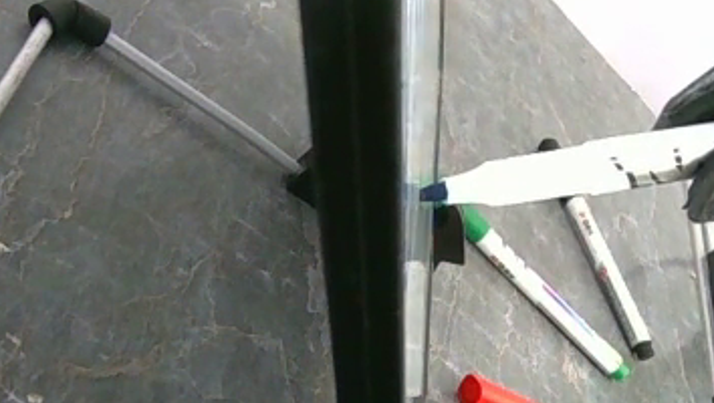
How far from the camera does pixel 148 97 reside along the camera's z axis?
29.5 cm

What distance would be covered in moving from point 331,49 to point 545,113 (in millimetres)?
520

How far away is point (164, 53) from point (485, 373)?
0.550 ft

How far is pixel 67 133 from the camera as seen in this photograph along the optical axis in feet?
0.85

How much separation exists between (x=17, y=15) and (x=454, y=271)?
189 millimetres

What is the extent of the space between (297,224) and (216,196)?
0.111 feet

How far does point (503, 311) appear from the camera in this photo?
0.38 meters

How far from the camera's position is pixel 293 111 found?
0.35 metres

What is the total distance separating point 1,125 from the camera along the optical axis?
24.4 cm

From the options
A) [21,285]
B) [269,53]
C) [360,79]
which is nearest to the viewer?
[360,79]

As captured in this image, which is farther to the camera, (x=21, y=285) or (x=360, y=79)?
(x=21, y=285)

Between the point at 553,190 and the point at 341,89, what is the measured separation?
0.348 ft

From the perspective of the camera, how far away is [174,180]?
279 mm

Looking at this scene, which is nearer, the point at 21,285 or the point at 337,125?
the point at 337,125

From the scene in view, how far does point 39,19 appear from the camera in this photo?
27.7 centimetres

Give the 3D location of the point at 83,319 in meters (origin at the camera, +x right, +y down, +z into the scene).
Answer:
(-0.069, 0.030, 0.223)

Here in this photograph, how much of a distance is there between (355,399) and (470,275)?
30.6cm

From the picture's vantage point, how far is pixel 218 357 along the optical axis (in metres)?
0.25

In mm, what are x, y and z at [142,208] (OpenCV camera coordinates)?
(-63, 3, 261)

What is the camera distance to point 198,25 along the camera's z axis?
0.34 metres

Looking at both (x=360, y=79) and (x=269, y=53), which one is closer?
(x=360, y=79)

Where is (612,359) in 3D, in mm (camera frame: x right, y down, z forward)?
(123, 76, 409)

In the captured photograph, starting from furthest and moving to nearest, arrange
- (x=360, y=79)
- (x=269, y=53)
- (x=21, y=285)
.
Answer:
(x=269, y=53) → (x=21, y=285) → (x=360, y=79)
